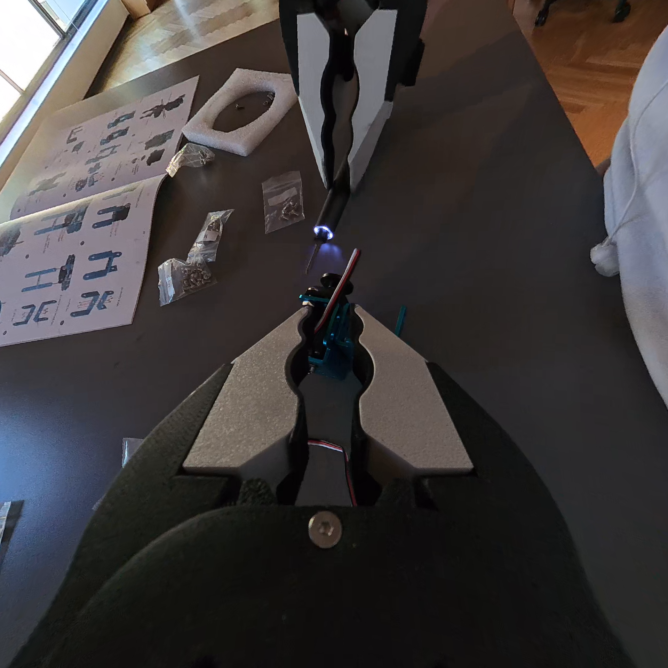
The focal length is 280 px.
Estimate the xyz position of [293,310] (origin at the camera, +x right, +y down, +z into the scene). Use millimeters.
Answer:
(-32, -18, 221)

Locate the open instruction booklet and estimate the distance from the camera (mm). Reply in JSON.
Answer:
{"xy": [72, 224], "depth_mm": 335}

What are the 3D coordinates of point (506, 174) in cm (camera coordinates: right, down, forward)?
(13.3, -12.3, 21.6)

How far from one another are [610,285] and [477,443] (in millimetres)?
172

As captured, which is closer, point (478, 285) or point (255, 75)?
point (478, 285)

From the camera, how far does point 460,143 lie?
239mm

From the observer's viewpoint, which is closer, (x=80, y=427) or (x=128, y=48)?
(x=80, y=427)

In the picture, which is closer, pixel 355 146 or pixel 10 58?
pixel 355 146

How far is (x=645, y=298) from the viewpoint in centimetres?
14.2

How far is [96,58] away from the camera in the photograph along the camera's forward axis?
3.54 metres

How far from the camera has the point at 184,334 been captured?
0.793 feet

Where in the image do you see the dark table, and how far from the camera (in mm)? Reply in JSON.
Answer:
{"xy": [487, 253], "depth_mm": 196}

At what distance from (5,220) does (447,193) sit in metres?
0.60

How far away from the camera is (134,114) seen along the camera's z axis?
17.11 inches

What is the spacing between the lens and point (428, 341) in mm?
184

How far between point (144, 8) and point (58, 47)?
151.3cm

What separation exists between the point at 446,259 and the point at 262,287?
0.485 ft

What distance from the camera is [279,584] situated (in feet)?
0.14

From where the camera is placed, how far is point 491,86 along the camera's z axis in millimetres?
254
